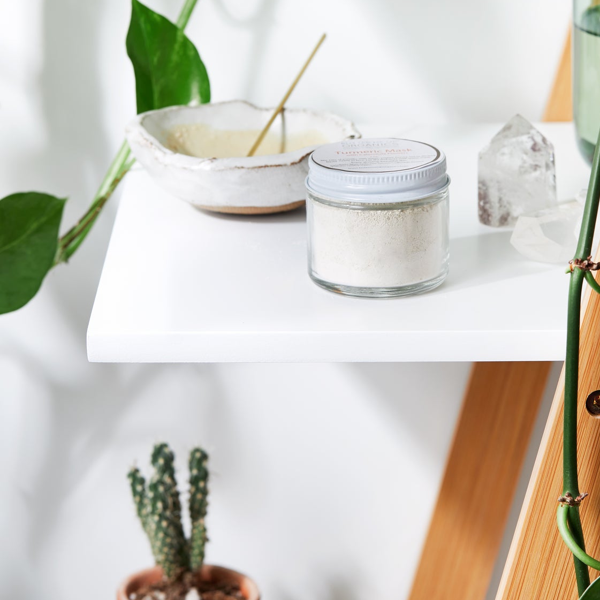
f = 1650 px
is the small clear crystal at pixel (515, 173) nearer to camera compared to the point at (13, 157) Yes
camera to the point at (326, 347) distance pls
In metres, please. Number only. 0.67
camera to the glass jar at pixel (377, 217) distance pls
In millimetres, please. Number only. 695
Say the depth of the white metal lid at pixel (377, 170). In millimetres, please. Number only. 702
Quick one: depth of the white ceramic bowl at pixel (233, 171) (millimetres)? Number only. 763
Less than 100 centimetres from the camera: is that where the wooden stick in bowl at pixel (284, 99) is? Yes
